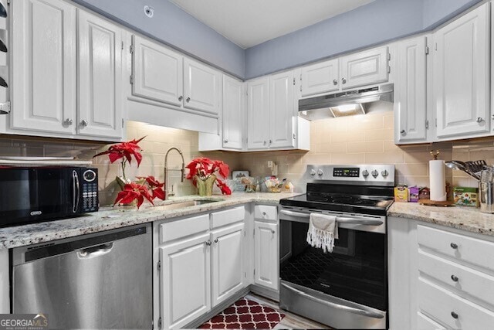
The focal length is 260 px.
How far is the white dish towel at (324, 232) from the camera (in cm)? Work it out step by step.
Opposite edges: (324, 214), (324, 252)
True size: about 28.1 cm
Apparent size = 252 - 214 = 38 px
Depth = focal length * true size / apparent size = 260 * 28.1 / 38 = 192.3 cm
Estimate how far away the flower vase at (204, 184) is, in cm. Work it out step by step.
Opposite edges: (208, 175), (207, 196)
True size: about 21.3 cm
Apparent size = sqrt((208 - 207)^2 + (196 - 175)^2) = 21 px
Depth = focal length * true size / apparent size = 260 * 21.3 / 21 = 263.7 cm
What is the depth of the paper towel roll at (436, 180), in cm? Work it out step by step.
Opposite edges: (436, 159), (438, 201)
True size: about 31.8 cm
Apparent size = sqrt((438 - 436)^2 + (201 - 159)^2) = 42 px
Depth = focal length * true size / apparent size = 260 * 31.8 / 42 = 196.9 cm
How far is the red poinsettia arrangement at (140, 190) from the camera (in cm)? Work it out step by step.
Opposite edges: (116, 197), (165, 195)
True size: about 32.7 cm
Apparent size = sqrt((165 - 116)^2 + (197 - 195)^2) = 49 px
Depth = focal length * true size / apparent size = 260 * 32.7 / 49 = 173.5 cm
